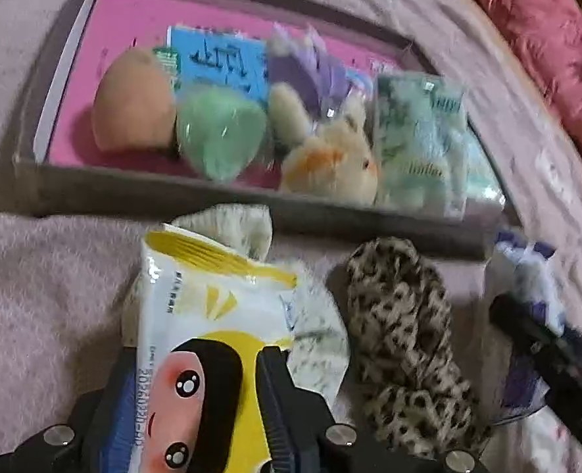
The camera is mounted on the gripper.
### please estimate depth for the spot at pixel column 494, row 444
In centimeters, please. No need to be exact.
It's about 20 cm away.

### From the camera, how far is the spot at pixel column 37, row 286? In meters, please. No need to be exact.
0.13 m from the camera.

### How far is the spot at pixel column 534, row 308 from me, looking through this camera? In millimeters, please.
I'd estimate 183 mm.

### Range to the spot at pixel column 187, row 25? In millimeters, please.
Around 260 mm.

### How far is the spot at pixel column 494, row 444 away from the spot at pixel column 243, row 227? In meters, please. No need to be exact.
Roughly 0.20 m in a straight line.

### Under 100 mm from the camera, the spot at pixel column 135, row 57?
nope

